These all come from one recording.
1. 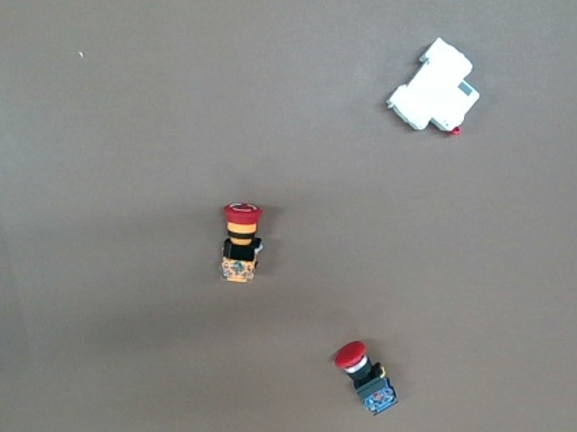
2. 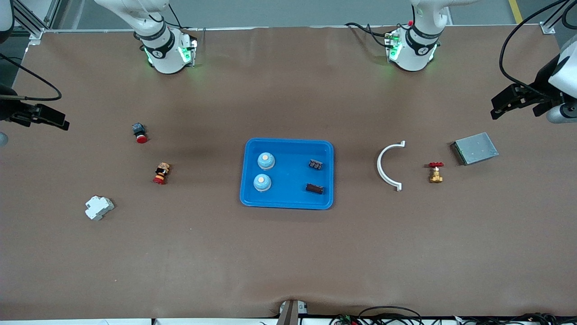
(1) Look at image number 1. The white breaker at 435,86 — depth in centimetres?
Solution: Roughly 50.4 centimetres
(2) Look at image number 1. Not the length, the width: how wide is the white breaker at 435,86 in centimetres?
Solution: Roughly 8.2 centimetres
